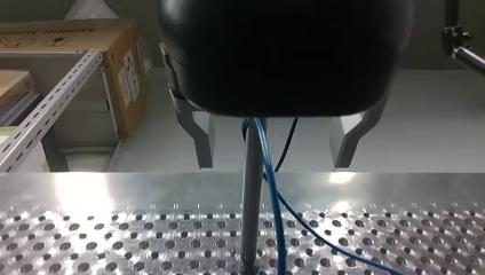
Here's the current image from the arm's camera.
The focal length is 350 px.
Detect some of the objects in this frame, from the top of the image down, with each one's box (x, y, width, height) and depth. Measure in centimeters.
cardboard box: [0, 19, 146, 117]; 146.2 cm
metal pole: [452, 47, 33, 29]; 74.8 cm
perforated metal rail: [0, 49, 103, 123]; 78.3 cm
cardboard box: [0, 70, 34, 38]; 120.2 cm
metal pole: [240, 121, 23, 153]; 21.7 cm

